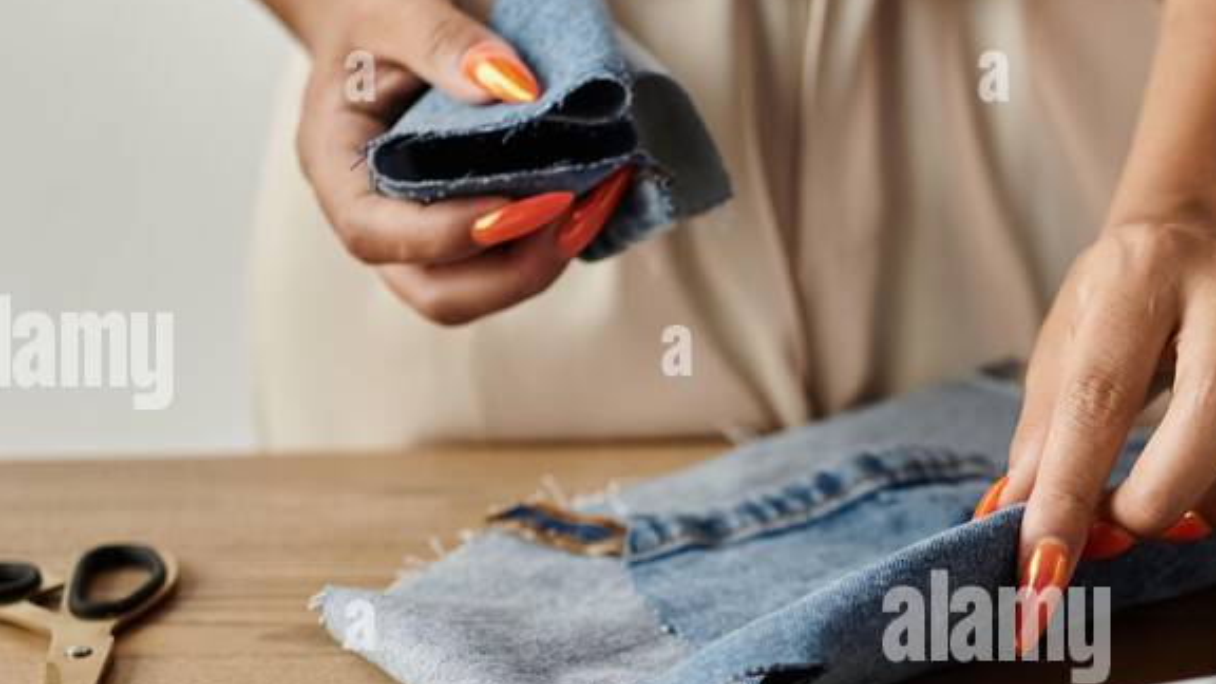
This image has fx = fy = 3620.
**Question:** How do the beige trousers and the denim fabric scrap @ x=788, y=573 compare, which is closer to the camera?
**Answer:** denim fabric scrap

